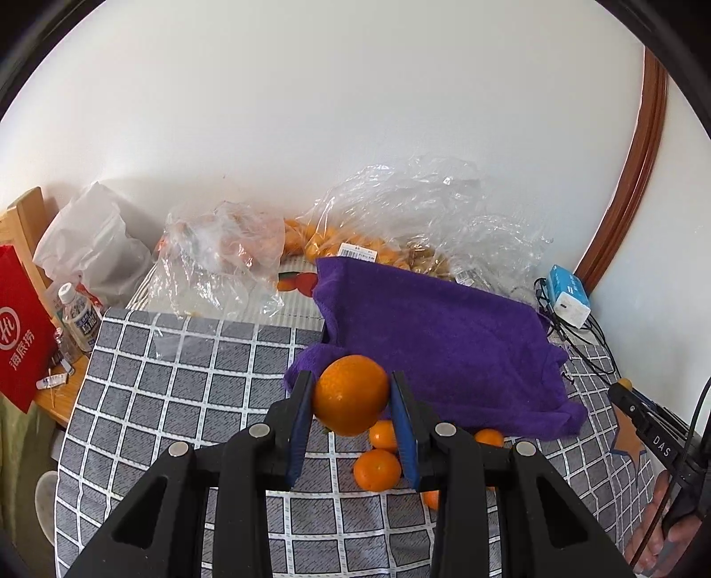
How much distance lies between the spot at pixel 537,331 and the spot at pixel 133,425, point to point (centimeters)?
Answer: 54.1 cm
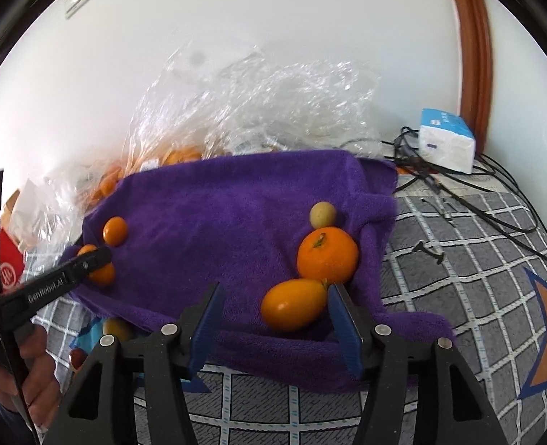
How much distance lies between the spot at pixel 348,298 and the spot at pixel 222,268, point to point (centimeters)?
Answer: 11.6 cm
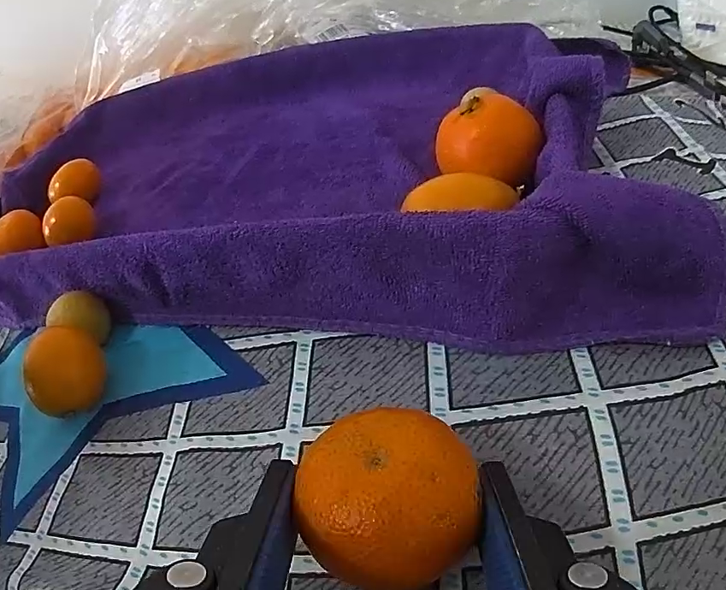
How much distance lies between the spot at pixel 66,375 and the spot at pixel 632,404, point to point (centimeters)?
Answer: 18.0 cm
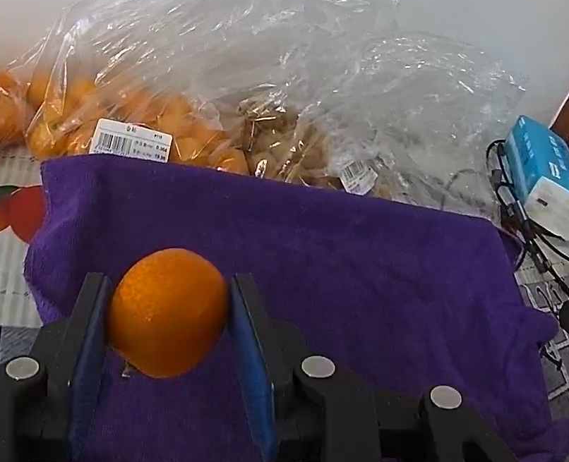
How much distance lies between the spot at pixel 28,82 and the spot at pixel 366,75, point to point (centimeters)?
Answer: 27.4 cm
